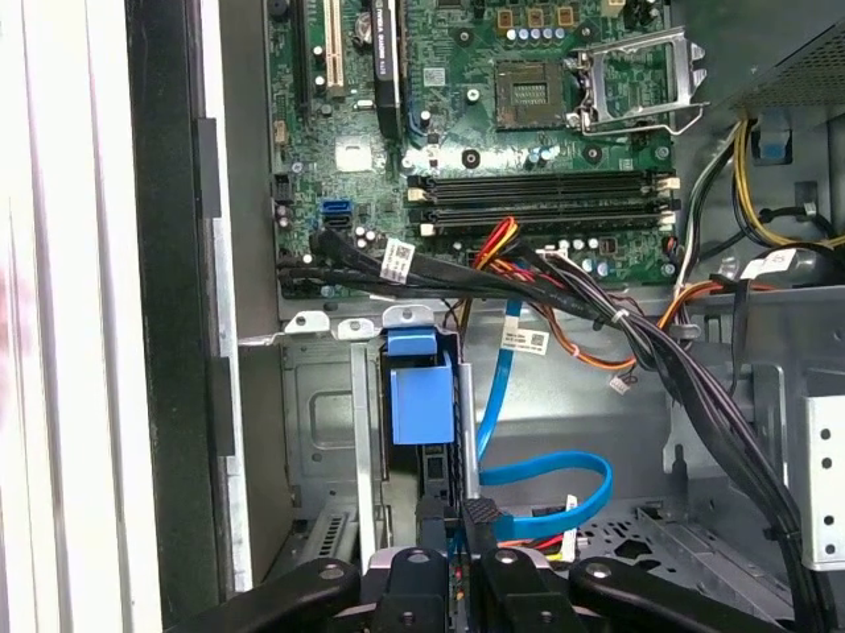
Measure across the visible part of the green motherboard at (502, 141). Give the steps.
Physical size ≈ 24.1 cm
Edges: (272, 141), (670, 141)
Size in pixels = 670 − 272 = 398 px
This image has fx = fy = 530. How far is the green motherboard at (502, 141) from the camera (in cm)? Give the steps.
Depth = focal length × physical size ÷ size in pixels = 530 × 24.1 ÷ 398 = 32.1 cm
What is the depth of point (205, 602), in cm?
16.1
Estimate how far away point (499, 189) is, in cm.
31.1
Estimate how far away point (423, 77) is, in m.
0.317
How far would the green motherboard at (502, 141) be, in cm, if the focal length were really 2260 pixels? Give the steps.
Depth = focal length × physical size ÷ size in pixels = 2260 × 24.1 ÷ 398 = 136.8 cm
